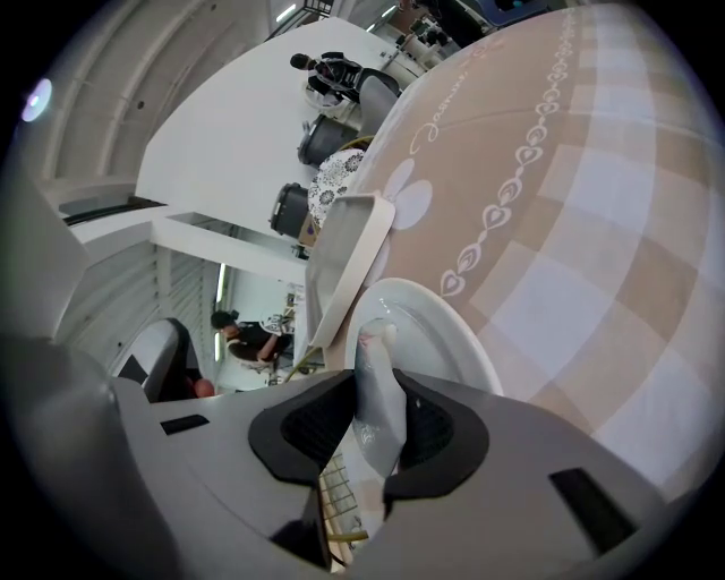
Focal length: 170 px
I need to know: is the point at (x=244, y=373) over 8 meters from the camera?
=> no
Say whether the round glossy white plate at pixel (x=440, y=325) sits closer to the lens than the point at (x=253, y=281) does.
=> yes
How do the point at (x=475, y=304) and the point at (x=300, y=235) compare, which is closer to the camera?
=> For the point at (x=475, y=304) versus the point at (x=300, y=235), closer to the camera is the point at (x=475, y=304).
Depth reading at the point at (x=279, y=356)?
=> From the viewpoint of this photo, the point at (x=279, y=356) is 1.38 meters away.
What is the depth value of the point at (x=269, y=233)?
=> Looking through the camera, the point at (x=269, y=233) is about 2.10 meters away.
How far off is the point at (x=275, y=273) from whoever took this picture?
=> As far as I can tell, the point at (x=275, y=273) is 1.62 meters from the camera.
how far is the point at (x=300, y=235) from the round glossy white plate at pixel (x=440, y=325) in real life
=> The straight-line distance between the round glossy white plate at pixel (x=440, y=325) and the point at (x=300, y=235) is 1.74 meters.
